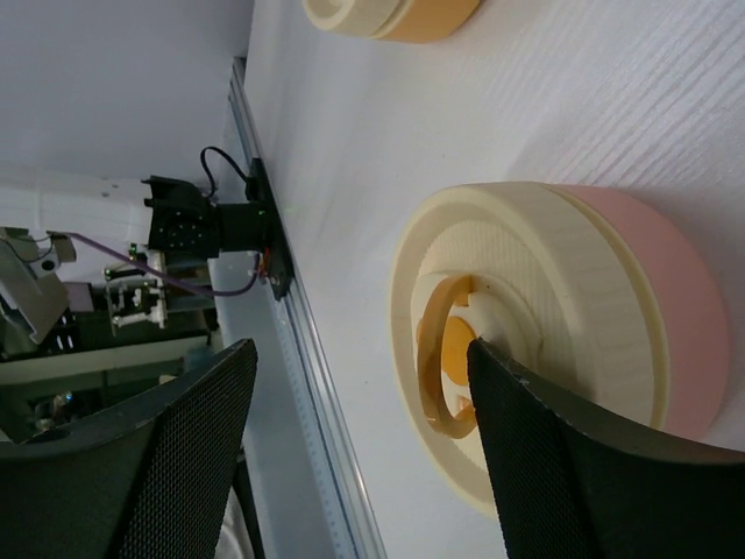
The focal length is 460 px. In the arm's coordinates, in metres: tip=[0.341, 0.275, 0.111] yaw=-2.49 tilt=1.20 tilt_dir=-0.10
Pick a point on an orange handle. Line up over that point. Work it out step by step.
Orange handle: at (454, 290)
Where the gripper would land: (447, 331)
Error right in the picture ≈ 0.012 m
Error up in the picture ≈ 0.019 m
Picture right, in the arm's axes = (cos(yaw), sin(yaw)) = (cos(-2.49), sin(-2.49)) = (-0.795, -0.606)
Picture up, in the arm's axes = (-sin(yaw), cos(yaw)) = (0.606, -0.795)
Move = error right * picture right + error up * picture up = 0.012 * (-0.795, -0.606) + 0.019 * (0.606, -0.795) = (0.002, -0.022) m
Goal = tip + move = (0.341, 0.275) + (0.002, -0.022) = (0.343, 0.253) m
Distance to move = sqrt(0.002^2 + (-0.022)^2) = 0.022 m
Already lined up (within 0.02 m)? 0.022 >= 0.02, so no
